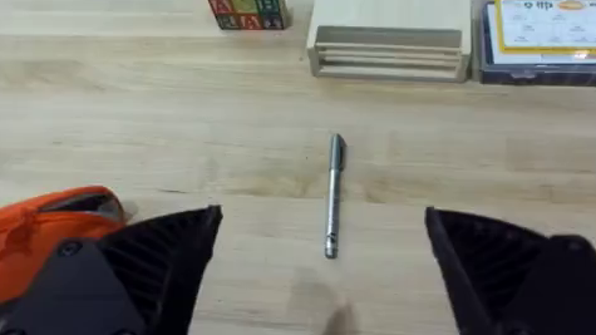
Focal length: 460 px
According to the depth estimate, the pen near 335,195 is 49 cm from the camera.
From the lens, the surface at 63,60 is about 65 cm away.
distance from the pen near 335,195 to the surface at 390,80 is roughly 17 cm
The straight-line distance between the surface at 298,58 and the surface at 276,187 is 18 cm.
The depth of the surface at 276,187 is 51 cm.
